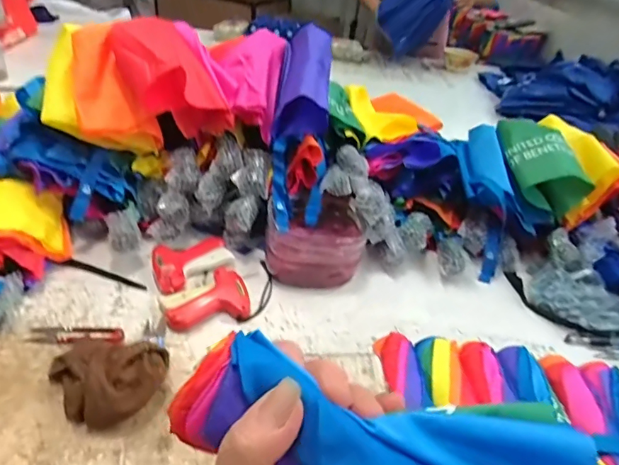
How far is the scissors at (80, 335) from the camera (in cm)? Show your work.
Opposite edges: (25, 338), (125, 337)
Actual span across the line of sight ≈ 13.0 cm
Apparent span = √((125 − 25)² + (338 − 337)²) = 100 px
Focal length ≈ 460 px
Depth = focal length × actual span / apparent span = 460 × 13.0 / 100 = 59.8 cm
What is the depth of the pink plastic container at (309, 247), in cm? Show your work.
Opposite edges: (265, 240), (365, 240)
Actual span across the line of sight ≈ 16.3 cm
Apparent span = 365 − 265 = 100 px
Depth = focal length × actual span / apparent span = 460 × 16.3 / 100 = 75.0 cm
